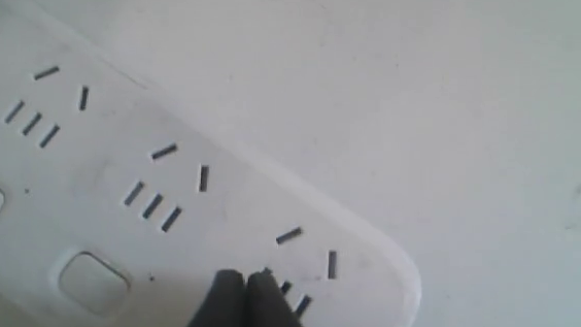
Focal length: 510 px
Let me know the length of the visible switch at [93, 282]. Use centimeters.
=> 2.0 cm
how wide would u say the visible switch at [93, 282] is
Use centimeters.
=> 1.4 cm
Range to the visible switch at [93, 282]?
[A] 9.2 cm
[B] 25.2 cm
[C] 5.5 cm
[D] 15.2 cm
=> [D] 15.2 cm
